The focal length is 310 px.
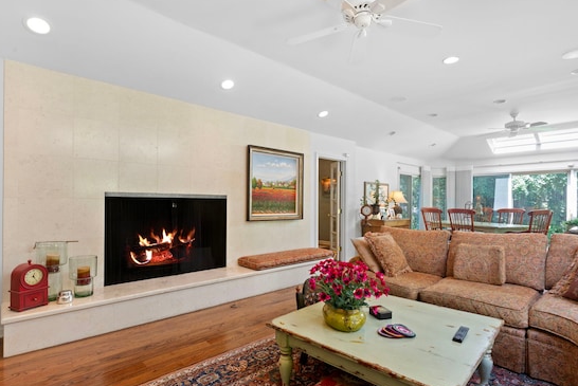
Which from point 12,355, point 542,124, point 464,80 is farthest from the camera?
point 542,124

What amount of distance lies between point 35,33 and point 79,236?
5.80 feet

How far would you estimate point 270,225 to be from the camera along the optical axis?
4.78 meters

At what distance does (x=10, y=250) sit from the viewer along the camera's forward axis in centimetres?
269

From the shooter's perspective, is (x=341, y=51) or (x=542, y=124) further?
(x=542, y=124)

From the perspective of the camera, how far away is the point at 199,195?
12.9ft

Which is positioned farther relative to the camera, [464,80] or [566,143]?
[566,143]

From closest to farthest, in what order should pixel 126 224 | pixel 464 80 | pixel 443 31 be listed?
pixel 443 31 < pixel 126 224 < pixel 464 80

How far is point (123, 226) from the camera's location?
336 centimetres

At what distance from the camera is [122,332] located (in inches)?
111

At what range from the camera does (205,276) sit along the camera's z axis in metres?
3.65

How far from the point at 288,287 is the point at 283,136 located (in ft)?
7.43

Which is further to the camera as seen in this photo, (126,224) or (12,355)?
(126,224)

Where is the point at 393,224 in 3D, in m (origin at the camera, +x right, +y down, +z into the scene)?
(2.14, 0.66, 6.41)

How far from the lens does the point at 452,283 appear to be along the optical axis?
9.32 feet

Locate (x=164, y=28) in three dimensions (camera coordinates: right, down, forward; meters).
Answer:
(-1.08, -1.43, 2.76)

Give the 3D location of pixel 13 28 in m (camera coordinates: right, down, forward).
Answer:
(-2.13, -1.27, 2.48)

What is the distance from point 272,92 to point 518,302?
333 cm

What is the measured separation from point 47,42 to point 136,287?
232 centimetres

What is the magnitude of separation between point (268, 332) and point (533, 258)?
2.50m

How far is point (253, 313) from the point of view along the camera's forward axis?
3341mm

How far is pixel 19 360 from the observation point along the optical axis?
7.58 ft

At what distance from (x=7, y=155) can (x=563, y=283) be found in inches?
188
